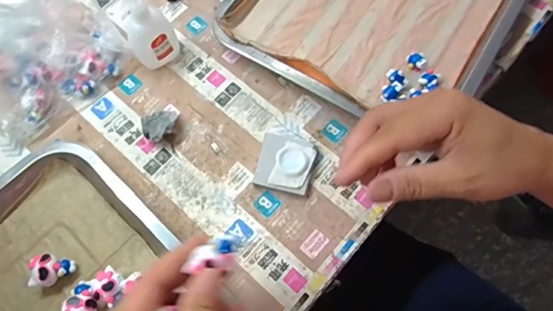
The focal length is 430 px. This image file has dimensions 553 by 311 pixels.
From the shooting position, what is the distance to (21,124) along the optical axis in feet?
1.326

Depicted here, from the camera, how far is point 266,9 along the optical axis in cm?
46.9

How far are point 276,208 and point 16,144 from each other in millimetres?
262

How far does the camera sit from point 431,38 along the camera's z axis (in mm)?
442

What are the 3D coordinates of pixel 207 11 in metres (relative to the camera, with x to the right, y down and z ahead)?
(-0.075, -0.157, 0.470)

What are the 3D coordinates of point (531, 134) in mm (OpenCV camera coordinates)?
(155, -13, 262)

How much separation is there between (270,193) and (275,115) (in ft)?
0.264

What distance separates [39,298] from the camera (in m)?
0.358

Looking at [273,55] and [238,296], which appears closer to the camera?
[238,296]

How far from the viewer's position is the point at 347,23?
0.460m

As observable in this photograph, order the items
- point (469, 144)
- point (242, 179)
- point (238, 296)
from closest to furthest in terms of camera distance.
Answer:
point (469, 144) → point (238, 296) → point (242, 179)

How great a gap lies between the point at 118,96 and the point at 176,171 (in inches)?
4.11

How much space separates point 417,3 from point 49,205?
417mm

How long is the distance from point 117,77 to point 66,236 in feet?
0.542

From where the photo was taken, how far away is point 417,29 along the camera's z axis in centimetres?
44.9

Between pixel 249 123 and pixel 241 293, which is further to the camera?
pixel 249 123

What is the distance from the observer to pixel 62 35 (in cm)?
40.6

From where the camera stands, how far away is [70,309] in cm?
33.6

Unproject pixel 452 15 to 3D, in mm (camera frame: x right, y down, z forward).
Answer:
(182, -145, 446)

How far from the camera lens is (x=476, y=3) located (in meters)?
0.449

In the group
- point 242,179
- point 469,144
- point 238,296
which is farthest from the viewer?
point 242,179

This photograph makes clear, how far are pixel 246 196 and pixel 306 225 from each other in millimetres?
59

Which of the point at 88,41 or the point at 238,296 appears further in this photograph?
the point at 88,41
